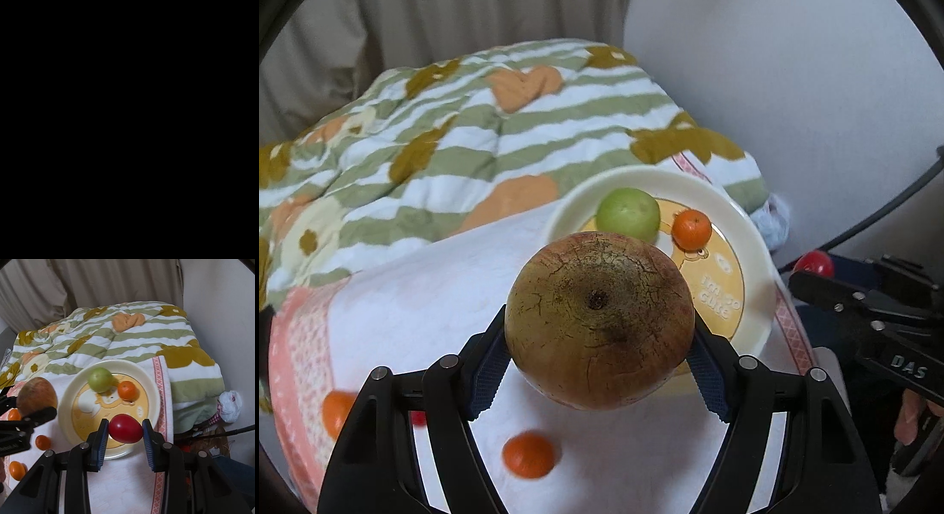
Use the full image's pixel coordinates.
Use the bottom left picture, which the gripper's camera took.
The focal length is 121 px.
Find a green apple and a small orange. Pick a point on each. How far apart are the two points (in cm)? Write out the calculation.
Green apple: at (100, 380), depth ≈ 22.2 cm
Small orange: at (127, 390), depth ≈ 21.6 cm
Gap in the image plane ≈ 5.3 cm
Depth gap = 22.2 - 21.6 = 0.6 cm
Straight-line distance = √(gap in the image plane² + depth gap²) = √(5.3² + 0.6²) = 5.3 cm
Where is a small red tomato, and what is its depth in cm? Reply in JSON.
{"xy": [125, 431], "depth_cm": 10.3}
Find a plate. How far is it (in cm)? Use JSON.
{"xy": [69, 396], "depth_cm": 24.9}
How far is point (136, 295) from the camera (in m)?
0.94
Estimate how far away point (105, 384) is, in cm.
22.6
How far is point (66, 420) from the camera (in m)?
0.22
